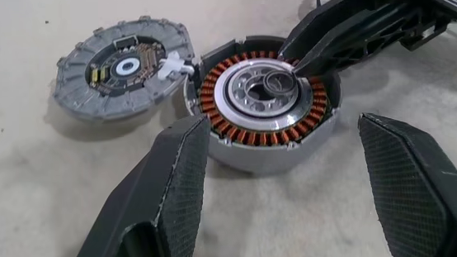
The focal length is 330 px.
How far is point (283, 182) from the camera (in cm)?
18.2
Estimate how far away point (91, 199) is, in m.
0.173
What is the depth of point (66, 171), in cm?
18.5
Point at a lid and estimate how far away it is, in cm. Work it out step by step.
Pixel: (118, 73)
Edge pixels: (54, 91), (192, 48)
Size in pixels = sqrt((192 - 54)^2 + (91 - 48)^2) = 145 px
Real size ≈ 8.8 cm
Distance from the camera = focal length * real size / size in pixels = 330 * 8.8 / 145 = 20.0 cm
